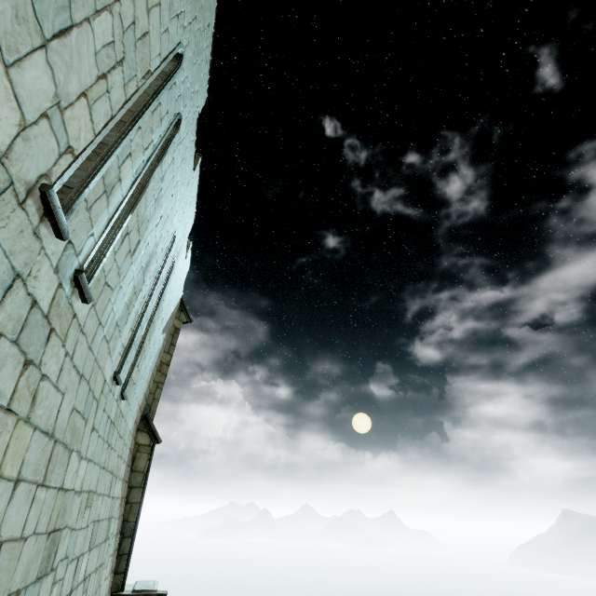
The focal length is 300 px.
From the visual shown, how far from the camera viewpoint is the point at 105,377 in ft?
14.4

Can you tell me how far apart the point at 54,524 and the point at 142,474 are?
6.61 meters

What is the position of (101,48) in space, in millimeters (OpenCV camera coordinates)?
(-1561, -1974, 2361)

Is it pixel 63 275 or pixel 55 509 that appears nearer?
pixel 63 275

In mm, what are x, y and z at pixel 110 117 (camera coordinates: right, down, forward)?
(-1732, -1663, 2750)

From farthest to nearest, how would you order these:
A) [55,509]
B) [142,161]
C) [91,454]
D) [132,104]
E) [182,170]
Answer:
[182,170], [91,454], [142,161], [132,104], [55,509]

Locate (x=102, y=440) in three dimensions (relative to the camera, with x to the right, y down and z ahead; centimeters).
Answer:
(-307, 225, 469)

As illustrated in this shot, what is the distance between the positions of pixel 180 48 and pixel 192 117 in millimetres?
1763

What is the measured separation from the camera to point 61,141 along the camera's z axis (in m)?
2.16

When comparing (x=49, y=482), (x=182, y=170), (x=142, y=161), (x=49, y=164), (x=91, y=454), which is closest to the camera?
(x=49, y=164)

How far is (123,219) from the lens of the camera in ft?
12.1

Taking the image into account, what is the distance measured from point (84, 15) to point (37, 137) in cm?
95

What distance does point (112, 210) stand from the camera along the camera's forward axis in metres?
3.30

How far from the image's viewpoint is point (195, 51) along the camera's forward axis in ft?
16.3

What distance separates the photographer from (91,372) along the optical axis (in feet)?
12.1

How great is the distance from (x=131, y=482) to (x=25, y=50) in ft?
32.1

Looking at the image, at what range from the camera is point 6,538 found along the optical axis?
2.08 metres

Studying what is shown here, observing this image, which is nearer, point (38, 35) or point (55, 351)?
point (38, 35)

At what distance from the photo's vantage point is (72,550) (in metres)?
3.70

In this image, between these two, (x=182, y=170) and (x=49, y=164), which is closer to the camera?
(x=49, y=164)

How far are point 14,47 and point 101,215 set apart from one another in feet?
5.35

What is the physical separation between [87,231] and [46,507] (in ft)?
8.44

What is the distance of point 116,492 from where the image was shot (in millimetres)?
6555
